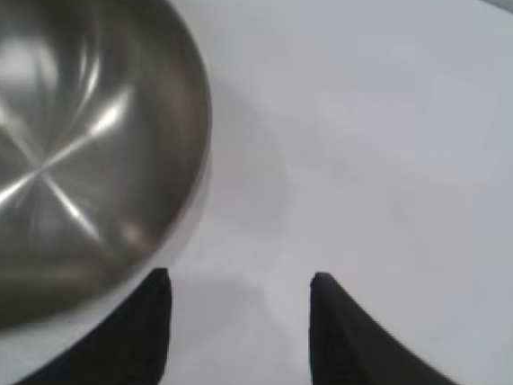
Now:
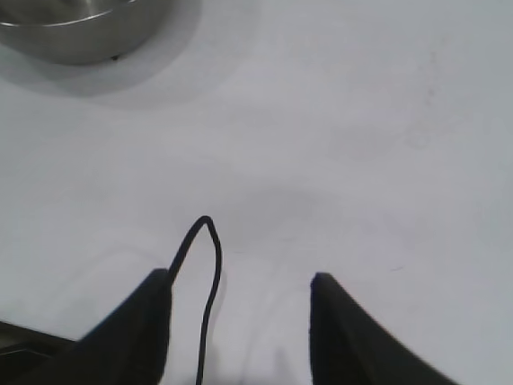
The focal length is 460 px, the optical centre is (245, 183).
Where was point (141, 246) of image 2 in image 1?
out of view
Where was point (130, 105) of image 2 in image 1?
out of view
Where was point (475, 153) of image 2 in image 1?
out of view
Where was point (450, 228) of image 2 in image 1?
out of view
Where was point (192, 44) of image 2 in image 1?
hidden
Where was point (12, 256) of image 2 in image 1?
out of view
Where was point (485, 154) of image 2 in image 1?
out of view
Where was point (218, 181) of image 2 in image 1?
out of view
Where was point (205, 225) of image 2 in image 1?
out of view
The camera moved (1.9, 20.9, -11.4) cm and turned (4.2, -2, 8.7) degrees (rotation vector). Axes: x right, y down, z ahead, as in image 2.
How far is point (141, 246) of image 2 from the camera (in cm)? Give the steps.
In image 1: out of view, so can't triangulate
Depth ≈ 29.6 cm
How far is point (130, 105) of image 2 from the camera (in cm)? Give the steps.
In image 1: out of view, so can't triangulate
Depth ≈ 34.0 cm
